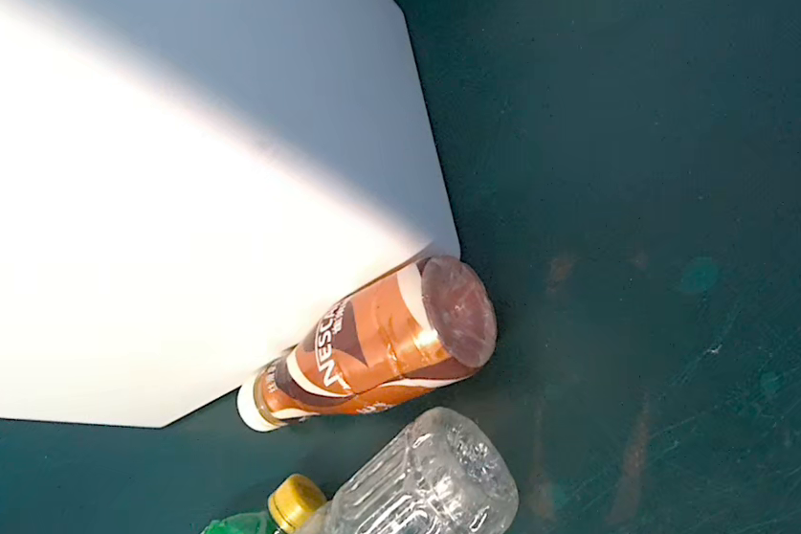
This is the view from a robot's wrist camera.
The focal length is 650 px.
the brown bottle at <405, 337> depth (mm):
293
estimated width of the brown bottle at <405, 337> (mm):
54
